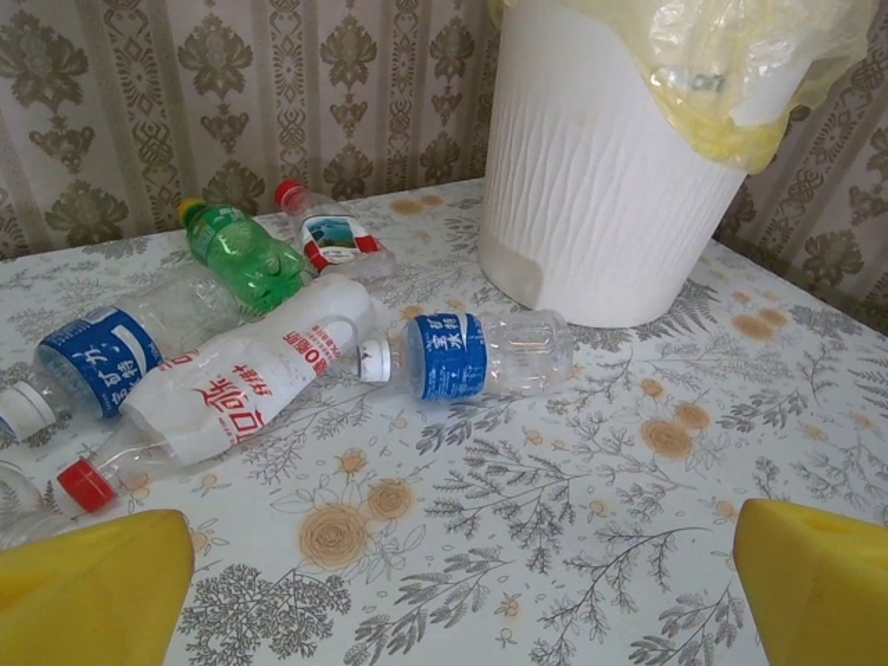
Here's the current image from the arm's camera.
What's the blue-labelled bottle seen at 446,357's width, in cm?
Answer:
around 6.2 cm
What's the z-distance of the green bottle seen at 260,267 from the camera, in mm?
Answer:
around 446 mm
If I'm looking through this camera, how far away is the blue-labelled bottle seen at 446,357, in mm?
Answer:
around 381 mm
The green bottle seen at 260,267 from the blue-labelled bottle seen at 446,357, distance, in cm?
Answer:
around 18.2 cm
